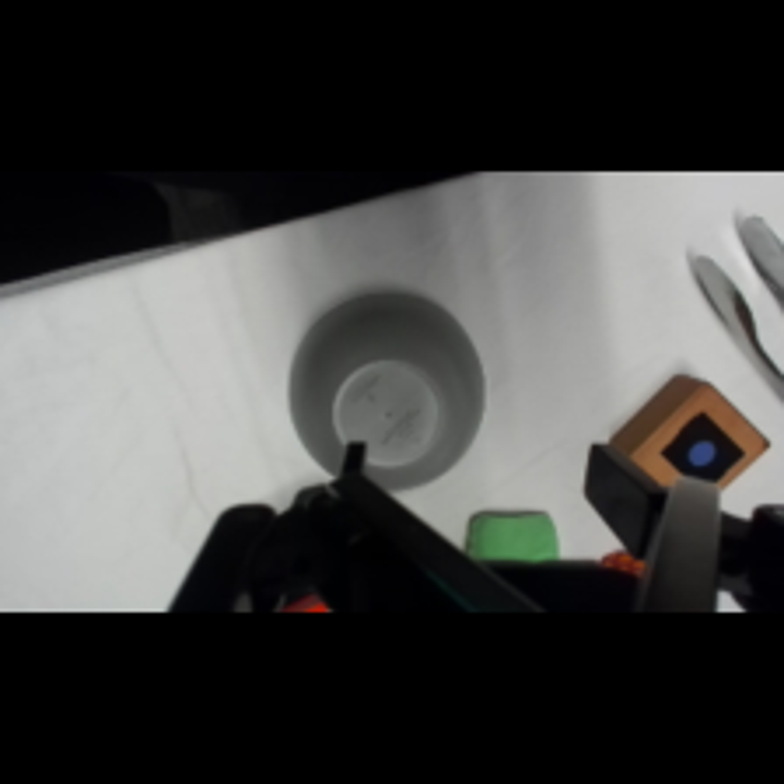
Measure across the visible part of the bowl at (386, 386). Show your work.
Physical size ≈ 15.7 cm
Edge pixels: (292, 392), (484, 392)
Apparent size = 484 - 292 = 192 px
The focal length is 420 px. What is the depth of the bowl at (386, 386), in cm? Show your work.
Depth = focal length × physical size / apparent size = 420 × 15.7 / 192 = 34.3 cm
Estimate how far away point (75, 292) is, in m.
0.350
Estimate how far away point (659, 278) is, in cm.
36.4
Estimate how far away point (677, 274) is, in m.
0.363
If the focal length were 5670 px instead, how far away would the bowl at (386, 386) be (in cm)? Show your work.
Depth = focal length × physical size / apparent size = 5670 × 15.7 / 192 = 463.6 cm
